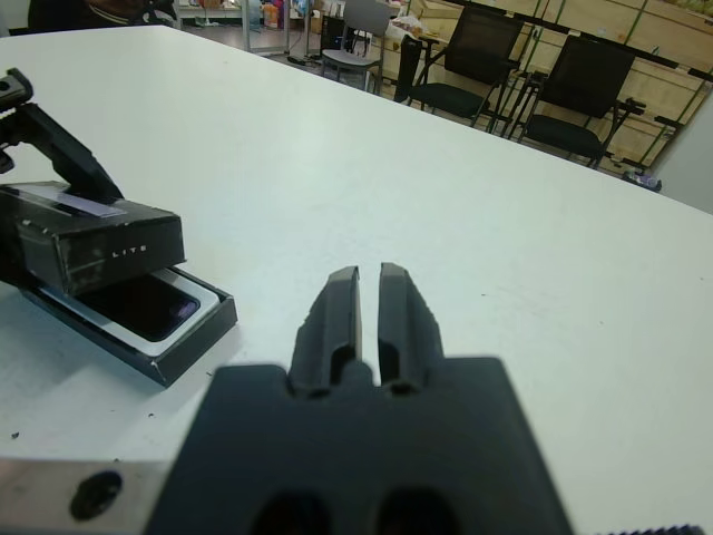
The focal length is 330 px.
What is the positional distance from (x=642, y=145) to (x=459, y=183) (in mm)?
2218

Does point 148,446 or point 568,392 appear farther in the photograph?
point 568,392

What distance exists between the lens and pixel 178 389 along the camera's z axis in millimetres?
153

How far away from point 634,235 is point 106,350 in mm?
503

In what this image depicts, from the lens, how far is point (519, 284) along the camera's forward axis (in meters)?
0.268

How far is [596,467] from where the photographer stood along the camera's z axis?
16.1cm

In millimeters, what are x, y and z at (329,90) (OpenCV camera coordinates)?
(-74, -375, 635)

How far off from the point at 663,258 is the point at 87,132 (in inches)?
24.43

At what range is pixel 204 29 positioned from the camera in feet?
10.555

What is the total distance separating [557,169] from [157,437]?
1.961 feet

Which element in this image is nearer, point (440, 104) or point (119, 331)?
point (119, 331)

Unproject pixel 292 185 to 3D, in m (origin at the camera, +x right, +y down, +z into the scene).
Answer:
(-0.074, -0.098, 0.323)

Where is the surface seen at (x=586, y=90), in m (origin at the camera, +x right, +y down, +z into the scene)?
(1.212, -1.082, 1.810)

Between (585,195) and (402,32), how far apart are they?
2142mm

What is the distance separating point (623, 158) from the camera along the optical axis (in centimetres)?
196.9

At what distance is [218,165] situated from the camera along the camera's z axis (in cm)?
32.6

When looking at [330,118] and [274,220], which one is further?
[330,118]

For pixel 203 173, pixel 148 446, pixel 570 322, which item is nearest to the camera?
pixel 148 446

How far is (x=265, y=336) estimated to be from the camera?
184 mm

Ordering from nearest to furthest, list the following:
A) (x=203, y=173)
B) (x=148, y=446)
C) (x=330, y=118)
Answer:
(x=148, y=446) < (x=203, y=173) < (x=330, y=118)

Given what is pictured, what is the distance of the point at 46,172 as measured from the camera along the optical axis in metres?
0.262

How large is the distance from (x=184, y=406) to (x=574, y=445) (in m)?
0.191

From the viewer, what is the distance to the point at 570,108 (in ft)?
6.139
